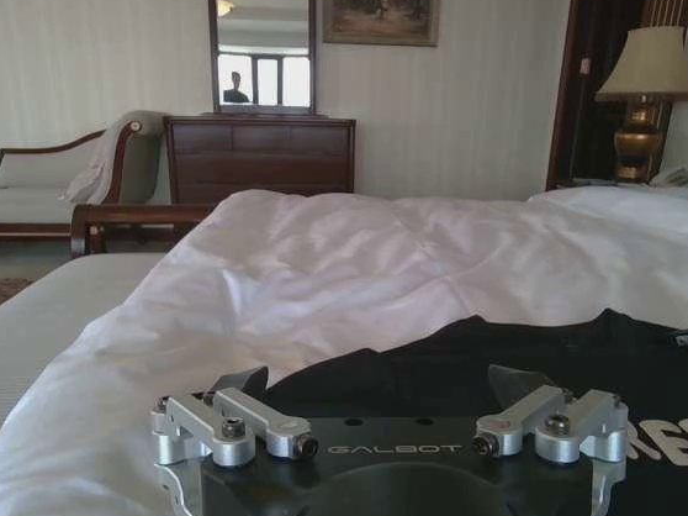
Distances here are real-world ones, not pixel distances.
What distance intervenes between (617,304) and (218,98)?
3.135m

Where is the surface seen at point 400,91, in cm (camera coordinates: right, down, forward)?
(40.5, -119.1, 349.4)

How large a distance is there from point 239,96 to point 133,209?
1.972m

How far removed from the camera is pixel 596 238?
3.444 feet

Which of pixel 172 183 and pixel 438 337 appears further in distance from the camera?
pixel 172 183

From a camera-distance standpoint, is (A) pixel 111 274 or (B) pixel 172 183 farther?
(B) pixel 172 183

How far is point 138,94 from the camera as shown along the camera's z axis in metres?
3.323

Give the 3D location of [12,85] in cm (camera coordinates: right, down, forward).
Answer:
(-217.4, -113.0, 322.6)

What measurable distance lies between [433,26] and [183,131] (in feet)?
6.100

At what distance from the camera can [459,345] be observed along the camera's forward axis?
1.831 ft

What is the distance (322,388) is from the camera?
45.6 cm

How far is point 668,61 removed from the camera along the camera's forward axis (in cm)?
220.4

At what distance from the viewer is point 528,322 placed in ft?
2.056

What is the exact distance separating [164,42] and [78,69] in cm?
59.6

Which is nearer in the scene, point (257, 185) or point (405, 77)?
point (257, 185)

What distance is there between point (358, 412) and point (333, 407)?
25 millimetres

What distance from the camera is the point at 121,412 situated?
365 millimetres

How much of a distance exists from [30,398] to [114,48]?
345.4 centimetres

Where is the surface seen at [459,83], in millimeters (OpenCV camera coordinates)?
(838, -1266, 3517)

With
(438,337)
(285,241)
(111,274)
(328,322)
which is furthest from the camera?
(111,274)

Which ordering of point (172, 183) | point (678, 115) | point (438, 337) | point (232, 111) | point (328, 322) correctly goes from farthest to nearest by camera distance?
point (232, 111), point (172, 183), point (678, 115), point (328, 322), point (438, 337)

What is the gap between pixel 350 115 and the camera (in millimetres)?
3505

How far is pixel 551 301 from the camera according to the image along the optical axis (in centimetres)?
69.8
